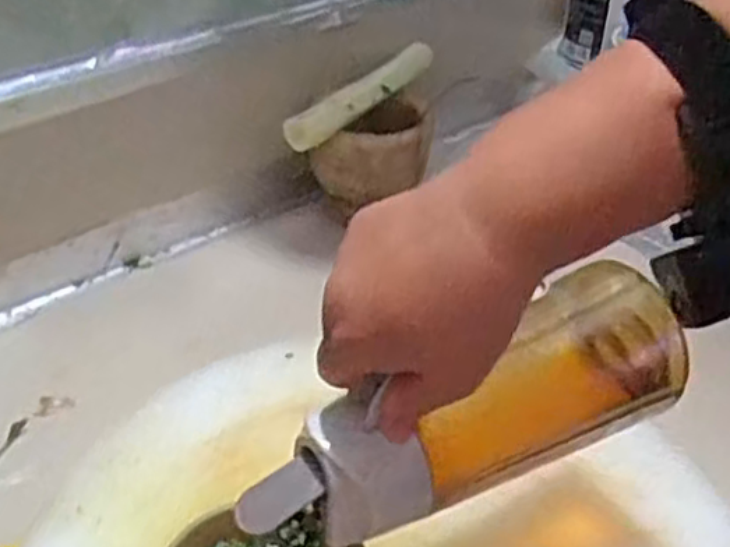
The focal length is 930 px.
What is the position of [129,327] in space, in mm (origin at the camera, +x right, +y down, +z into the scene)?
(-183, 42, 722)

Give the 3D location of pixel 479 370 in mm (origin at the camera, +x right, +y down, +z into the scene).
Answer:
(43, 37, 350)

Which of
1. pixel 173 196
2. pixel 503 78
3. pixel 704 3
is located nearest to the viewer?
pixel 704 3

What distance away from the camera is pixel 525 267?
1.051 feet

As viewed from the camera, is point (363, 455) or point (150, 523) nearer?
point (363, 455)

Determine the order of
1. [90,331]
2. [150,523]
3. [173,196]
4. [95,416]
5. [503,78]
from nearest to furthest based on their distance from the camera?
[150,523], [95,416], [90,331], [173,196], [503,78]

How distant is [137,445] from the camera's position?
22.56 inches

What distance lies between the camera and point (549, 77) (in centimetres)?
96.8

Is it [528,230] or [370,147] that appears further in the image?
[370,147]

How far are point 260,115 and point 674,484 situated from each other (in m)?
0.462

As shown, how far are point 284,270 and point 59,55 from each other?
237mm

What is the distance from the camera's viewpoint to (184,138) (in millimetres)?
783

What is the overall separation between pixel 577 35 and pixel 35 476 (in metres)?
0.669

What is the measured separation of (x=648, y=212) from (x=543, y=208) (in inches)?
1.45

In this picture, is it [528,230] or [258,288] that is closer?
[528,230]

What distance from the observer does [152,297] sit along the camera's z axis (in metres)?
0.755

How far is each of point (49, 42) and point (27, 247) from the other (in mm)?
188

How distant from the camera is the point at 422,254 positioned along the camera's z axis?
331 mm

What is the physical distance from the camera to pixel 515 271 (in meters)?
0.321

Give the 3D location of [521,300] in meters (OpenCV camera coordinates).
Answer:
(0.056, 0.010, 0.330)

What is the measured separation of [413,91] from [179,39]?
203mm

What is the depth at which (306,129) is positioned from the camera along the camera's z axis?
732 mm

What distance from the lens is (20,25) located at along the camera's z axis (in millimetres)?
653
